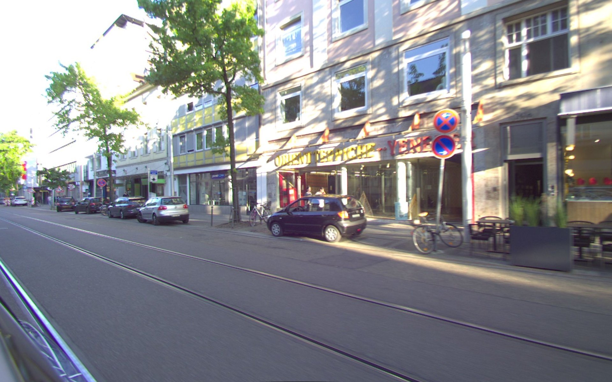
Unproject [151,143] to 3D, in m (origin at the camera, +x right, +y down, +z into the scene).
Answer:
(-14.22, -4.32, 30.16)

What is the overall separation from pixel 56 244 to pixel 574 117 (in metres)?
15.8

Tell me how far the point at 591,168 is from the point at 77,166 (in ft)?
183

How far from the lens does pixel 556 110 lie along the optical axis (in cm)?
1007

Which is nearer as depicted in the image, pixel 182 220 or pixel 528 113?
pixel 528 113

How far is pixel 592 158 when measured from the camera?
13746mm

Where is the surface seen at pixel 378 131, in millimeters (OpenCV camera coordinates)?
(3463, -2550, 14241)

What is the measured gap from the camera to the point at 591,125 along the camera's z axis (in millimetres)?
9948

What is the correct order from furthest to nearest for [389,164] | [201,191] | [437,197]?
[201,191]
[437,197]
[389,164]

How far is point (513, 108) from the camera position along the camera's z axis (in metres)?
10.8

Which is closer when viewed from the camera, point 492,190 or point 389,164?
point 492,190

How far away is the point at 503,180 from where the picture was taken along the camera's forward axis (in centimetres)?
1113

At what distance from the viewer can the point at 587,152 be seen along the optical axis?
544 inches

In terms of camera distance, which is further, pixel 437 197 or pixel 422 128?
pixel 437 197

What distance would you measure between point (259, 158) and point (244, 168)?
1420 millimetres

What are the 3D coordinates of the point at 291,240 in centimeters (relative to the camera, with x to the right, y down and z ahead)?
(-32, 168, 1080)

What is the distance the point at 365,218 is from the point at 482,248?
3430 millimetres

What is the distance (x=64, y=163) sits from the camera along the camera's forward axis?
52120 mm

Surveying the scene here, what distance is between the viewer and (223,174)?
22.5m

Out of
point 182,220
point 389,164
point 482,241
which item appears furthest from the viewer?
point 182,220

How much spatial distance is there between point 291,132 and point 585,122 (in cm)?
1237

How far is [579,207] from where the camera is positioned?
9922 millimetres

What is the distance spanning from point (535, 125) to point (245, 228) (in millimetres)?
11695
